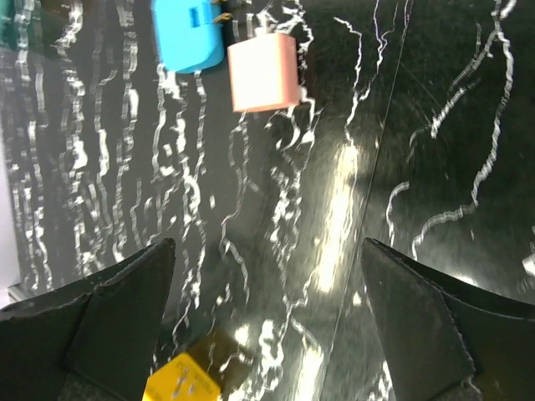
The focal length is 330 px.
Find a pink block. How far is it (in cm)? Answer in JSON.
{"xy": [262, 62], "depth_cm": 20.3}
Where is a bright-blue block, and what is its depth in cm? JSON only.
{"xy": [188, 38], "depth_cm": 24.5}
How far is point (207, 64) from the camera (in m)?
0.25
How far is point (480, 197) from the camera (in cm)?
17.6
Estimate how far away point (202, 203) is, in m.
0.29
